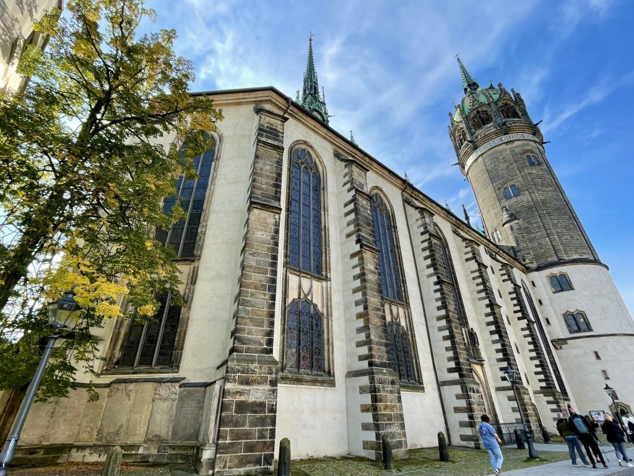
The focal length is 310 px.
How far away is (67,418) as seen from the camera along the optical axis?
22.6ft

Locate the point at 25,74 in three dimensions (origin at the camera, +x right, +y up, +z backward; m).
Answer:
(-7.24, 4.05, -7.65)

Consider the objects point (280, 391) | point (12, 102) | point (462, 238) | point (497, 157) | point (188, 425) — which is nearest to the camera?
point (12, 102)

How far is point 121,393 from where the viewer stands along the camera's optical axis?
7254 millimetres

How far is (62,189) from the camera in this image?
598 cm

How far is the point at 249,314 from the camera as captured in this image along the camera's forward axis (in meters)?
7.48

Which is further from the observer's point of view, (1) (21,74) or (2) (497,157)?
(2) (497,157)

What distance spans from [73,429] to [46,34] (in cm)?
896

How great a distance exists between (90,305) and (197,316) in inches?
121

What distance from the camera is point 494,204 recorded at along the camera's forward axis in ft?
109

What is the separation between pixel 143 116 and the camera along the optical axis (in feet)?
24.6

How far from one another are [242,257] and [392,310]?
7.72 meters

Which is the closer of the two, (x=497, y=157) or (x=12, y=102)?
(x=12, y=102)

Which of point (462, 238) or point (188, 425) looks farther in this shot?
point (462, 238)

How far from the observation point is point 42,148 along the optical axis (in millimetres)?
5781

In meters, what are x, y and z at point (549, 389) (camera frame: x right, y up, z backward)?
(14.04, -9.14, -18.59)

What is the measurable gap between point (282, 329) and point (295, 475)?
3625 mm

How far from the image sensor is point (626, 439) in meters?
17.0

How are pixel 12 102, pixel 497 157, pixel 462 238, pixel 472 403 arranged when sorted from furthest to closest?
pixel 497 157 → pixel 462 238 → pixel 472 403 → pixel 12 102

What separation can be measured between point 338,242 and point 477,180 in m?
30.7

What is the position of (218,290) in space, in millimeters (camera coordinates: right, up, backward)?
(-2809, -1497, -8812)

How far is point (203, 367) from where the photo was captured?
7801 millimetres

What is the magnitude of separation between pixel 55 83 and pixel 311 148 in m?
9.06
